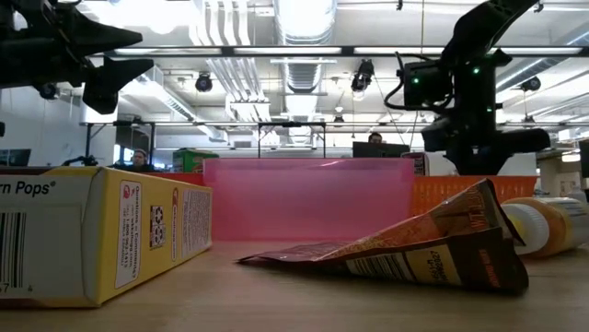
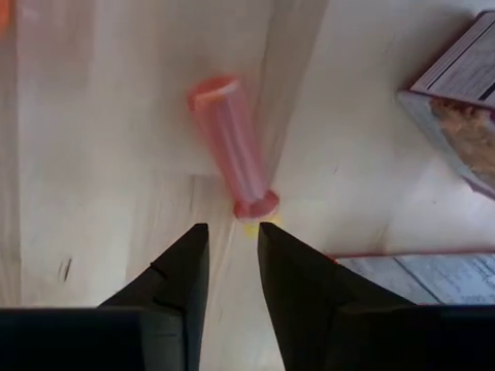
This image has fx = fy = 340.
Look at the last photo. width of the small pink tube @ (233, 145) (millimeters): 19
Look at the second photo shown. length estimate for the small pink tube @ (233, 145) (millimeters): 62
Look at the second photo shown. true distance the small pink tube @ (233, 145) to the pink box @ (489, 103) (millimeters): 84
